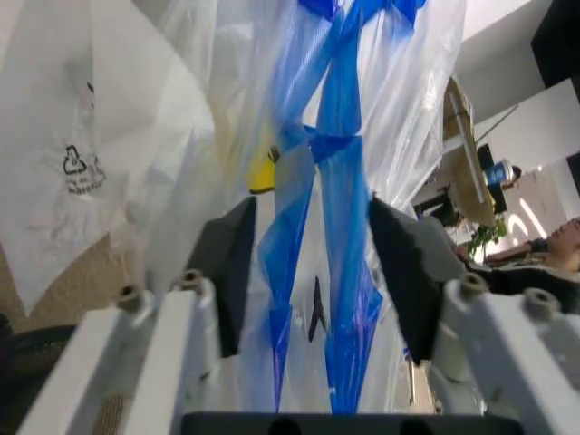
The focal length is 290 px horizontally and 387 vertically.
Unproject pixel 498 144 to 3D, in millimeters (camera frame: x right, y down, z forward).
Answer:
(3031, -806, 4234)

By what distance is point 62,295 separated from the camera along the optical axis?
431 mm

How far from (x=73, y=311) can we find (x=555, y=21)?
603.5 centimetres

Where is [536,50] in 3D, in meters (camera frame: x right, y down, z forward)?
(3.861, -1.982, 4.587)

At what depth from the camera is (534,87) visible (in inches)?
179.55

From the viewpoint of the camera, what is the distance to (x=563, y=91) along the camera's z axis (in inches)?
167.99

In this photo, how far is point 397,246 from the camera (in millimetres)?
113

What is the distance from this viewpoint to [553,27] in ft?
14.051

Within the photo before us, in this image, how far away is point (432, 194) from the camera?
2.846m

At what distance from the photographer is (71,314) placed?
0.431 m

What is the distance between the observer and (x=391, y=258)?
11.9cm

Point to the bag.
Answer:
[335,180]
